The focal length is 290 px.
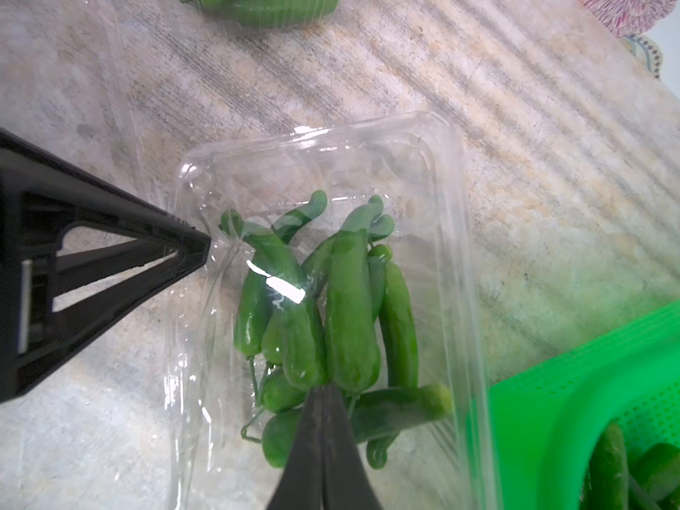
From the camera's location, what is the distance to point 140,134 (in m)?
0.17

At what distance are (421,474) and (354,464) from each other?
0.597 feet

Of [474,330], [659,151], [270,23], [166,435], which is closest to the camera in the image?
[166,435]

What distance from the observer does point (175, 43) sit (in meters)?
0.19

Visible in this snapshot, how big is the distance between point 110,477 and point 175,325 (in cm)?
7.9

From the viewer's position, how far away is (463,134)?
0.859ft

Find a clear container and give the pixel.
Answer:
(431, 177)

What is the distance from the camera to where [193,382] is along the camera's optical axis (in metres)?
0.17

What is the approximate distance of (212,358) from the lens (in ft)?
0.57

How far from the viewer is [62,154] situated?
0.16m

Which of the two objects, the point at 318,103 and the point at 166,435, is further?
the point at 318,103

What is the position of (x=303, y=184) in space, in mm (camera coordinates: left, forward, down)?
(28, 206, -48)

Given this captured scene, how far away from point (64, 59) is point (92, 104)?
0.103 feet

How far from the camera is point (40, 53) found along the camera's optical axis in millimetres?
160

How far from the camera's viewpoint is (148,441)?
158mm

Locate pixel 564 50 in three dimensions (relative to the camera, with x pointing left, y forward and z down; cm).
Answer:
(-24.7, 32.4, -21.1)

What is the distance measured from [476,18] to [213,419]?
0.40 meters

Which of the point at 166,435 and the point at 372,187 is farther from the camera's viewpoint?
the point at 372,187
